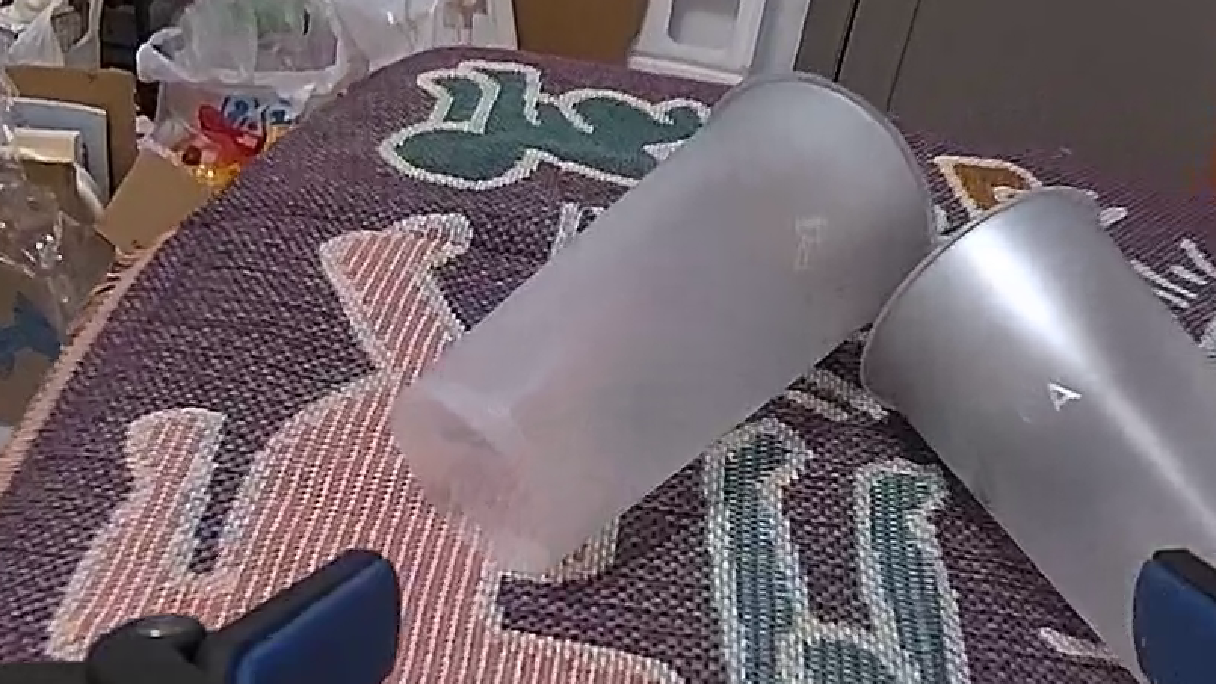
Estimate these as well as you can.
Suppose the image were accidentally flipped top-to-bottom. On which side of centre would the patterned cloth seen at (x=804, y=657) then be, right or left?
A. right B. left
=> A
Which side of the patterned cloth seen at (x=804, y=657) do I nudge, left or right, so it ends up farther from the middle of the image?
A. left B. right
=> A
